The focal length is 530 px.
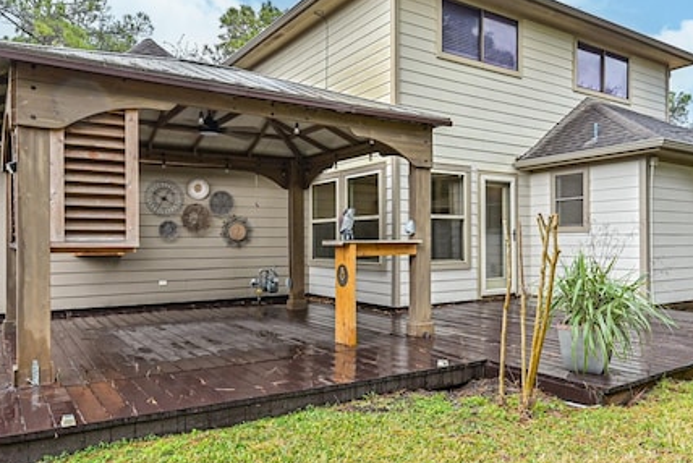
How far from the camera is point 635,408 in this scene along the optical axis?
11.5 feet

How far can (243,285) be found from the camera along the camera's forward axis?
29.3ft

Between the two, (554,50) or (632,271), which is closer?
(632,271)

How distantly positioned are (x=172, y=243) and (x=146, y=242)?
361mm

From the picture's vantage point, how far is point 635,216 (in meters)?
6.79

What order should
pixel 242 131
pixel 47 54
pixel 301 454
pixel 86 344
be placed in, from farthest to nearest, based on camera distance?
1. pixel 242 131
2. pixel 86 344
3. pixel 47 54
4. pixel 301 454

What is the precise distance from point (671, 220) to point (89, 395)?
23.4 ft

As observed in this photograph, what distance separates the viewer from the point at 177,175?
27.2 feet

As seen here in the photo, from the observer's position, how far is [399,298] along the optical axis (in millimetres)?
7173

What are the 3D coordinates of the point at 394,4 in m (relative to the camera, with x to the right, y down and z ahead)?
(0.63, -2.96, 6.94)

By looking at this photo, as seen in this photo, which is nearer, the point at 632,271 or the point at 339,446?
the point at 339,446

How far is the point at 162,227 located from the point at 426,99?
4338 millimetres

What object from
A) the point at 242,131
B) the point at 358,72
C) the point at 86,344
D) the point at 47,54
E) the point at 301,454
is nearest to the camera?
the point at 301,454

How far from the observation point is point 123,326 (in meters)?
6.61

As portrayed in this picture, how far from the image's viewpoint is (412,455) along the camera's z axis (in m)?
2.87

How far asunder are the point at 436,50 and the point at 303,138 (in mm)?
2389

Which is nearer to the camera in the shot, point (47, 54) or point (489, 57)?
point (47, 54)

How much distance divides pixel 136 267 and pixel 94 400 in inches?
197

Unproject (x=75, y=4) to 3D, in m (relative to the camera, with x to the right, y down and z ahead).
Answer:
(-8.82, -7.45, 18.34)

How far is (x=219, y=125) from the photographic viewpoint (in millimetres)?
5976

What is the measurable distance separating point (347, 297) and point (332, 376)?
109cm

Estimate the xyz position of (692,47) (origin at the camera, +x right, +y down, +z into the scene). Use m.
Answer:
(26.67, -14.19, 39.24)

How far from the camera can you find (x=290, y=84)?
5178 millimetres
